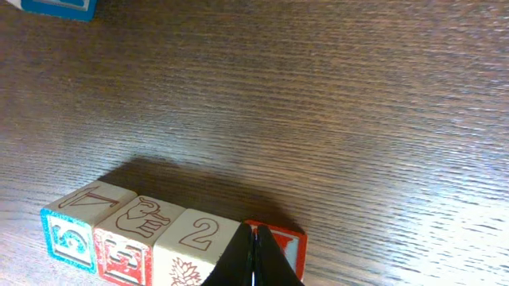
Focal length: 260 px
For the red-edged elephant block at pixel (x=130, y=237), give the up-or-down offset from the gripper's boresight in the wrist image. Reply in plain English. In gripper coordinates, the vertical delta from the gripper's pointing axis to the red-edged elephant block at pixel (x=130, y=237) is 0.4 in down.
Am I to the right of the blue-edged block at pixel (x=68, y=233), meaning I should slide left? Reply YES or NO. YES
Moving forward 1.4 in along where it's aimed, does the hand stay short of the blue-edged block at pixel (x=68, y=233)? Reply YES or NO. NO
